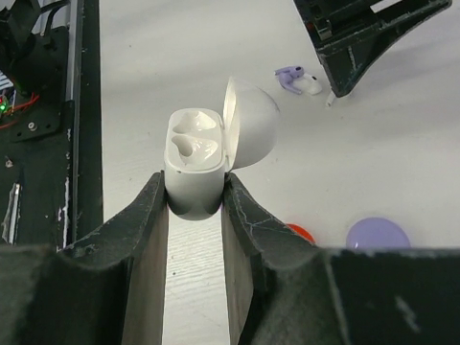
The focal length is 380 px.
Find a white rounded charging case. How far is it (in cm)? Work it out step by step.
Location: (206, 145)
Edge pixels: (168, 191), (260, 89)
Apparent span = √((260 − 168)² + (191 − 89)²) = 137 px
True span ≈ 4.7 cm
Depth = focal length × true span ÷ apparent span = 380 × 4.7 ÷ 137 = 13.0 cm
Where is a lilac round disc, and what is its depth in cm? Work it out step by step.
Location: (372, 232)
Edge pixels: (348, 233), (403, 232)
Apparent span = √((403 − 348)² + (233 − 232)²) = 55 px
True span ≈ 4.4 cm
Depth = focal length × true span ÷ apparent span = 380 × 4.4 ÷ 55 = 30.4 cm
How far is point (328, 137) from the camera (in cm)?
37.9
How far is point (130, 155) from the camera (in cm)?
42.5
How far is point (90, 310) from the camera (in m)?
0.051
